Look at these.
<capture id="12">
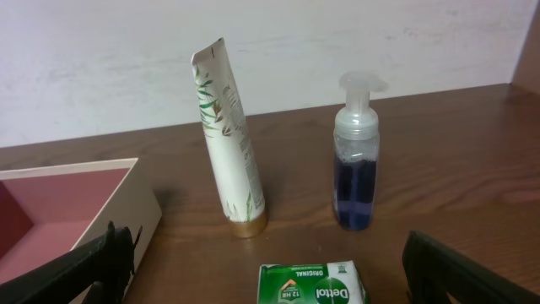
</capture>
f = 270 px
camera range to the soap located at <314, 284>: 227 mm.
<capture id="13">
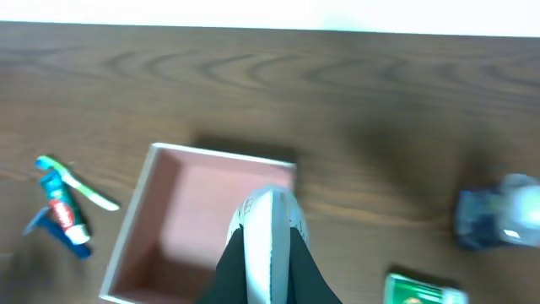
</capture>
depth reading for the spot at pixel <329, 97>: 468 mm.
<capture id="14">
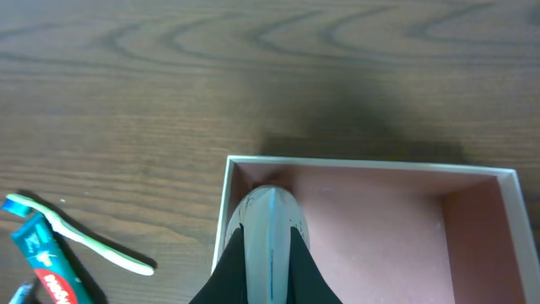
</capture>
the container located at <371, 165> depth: 187 mm.
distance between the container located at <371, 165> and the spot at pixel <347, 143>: 101 mm.
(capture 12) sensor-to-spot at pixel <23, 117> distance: 602 mm.
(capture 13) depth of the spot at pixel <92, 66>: 544 mm.
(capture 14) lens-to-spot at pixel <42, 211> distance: 280 mm.
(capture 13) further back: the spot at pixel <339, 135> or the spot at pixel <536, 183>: The spot at pixel <339, 135>.
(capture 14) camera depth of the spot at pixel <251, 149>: 293 mm.
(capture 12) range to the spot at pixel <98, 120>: 612 mm.
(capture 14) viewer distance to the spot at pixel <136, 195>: 286 mm.
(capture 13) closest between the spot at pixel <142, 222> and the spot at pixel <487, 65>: The spot at pixel <142, 222>.
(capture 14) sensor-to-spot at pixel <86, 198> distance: 290 mm.
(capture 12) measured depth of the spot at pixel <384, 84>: 589 mm.
